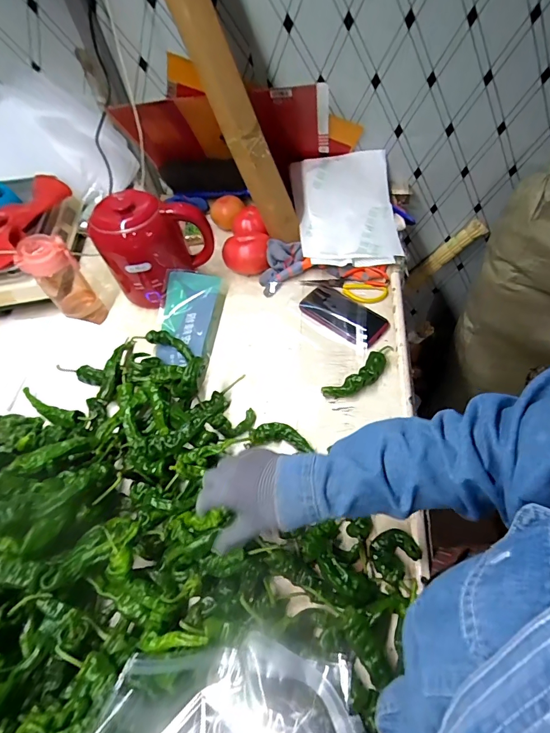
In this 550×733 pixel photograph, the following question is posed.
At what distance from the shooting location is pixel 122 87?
892mm

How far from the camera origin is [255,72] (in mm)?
868

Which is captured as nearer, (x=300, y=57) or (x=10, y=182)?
(x=300, y=57)

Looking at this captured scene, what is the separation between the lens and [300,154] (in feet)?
3.02

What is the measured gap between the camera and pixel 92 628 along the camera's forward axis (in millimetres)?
463

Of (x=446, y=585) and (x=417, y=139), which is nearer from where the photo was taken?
(x=446, y=585)

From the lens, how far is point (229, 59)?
0.68 meters

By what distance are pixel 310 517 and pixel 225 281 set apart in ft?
1.88

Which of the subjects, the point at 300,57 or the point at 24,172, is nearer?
the point at 300,57

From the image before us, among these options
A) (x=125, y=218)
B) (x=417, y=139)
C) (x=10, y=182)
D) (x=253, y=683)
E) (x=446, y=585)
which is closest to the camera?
(x=446, y=585)

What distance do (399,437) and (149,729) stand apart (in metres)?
0.34

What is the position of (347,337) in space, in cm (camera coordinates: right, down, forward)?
(13.9, -5.5, 71.5)

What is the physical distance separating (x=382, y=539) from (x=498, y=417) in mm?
240

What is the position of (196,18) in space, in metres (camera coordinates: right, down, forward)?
(-0.125, -0.577, 0.653)

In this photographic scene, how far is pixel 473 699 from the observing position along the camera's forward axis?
7.35 inches

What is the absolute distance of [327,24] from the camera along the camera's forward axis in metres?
0.79

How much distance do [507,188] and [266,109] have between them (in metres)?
0.59

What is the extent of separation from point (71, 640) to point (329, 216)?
32.30 inches

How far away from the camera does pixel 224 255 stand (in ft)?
2.79

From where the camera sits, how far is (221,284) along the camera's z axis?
834mm

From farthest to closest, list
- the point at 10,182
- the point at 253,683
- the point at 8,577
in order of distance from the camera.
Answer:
1. the point at 10,182
2. the point at 8,577
3. the point at 253,683

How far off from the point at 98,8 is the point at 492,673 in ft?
3.75

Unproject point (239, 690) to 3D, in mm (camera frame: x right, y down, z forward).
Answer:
(-27, 282, 362)
